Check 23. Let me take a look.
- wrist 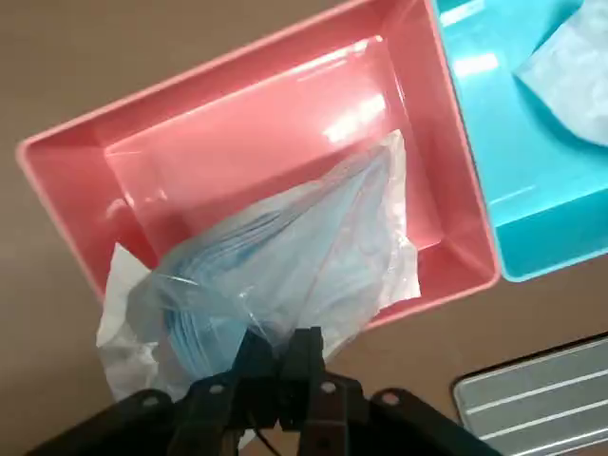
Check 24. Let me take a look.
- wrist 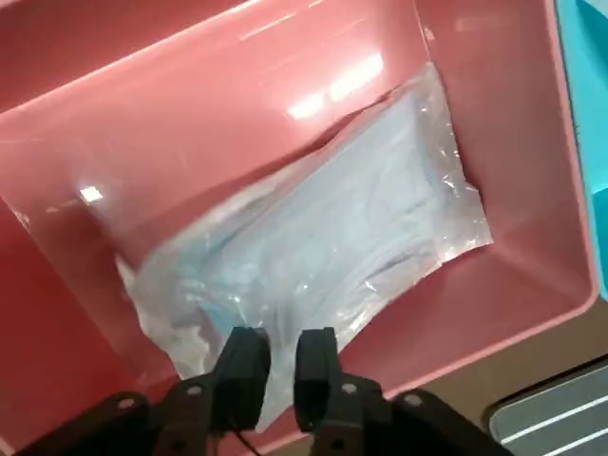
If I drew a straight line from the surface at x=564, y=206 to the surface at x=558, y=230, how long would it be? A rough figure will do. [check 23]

2 in

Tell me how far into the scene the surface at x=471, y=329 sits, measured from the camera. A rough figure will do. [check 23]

17 in

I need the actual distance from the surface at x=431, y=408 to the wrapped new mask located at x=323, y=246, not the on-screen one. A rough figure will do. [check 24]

7 in

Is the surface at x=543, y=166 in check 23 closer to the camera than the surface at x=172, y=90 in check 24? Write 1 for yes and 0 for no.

0

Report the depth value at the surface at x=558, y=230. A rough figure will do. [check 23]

14 in

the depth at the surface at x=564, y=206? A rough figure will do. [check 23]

15 in

